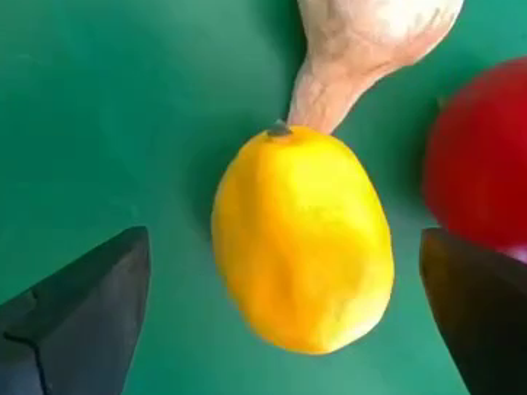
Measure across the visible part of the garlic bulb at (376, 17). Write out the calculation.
Actual size ≈ 3.8 cm
Edges: (300, 13), (454, 23)
Size in the image = sqrt((454 - 300)^2 + (23 - 13)^2) = 154 px
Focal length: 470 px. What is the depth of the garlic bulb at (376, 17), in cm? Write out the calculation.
Distance = focal length * actual size / size in the image = 470 * 3.8 / 154 = 11.6 cm
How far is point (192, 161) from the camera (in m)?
0.15
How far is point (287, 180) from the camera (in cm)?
11.5
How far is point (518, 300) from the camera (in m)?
0.08
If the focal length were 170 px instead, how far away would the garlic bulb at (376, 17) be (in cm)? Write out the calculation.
Distance = focal length * actual size / size in the image = 170 * 3.8 / 154 = 4.2 cm
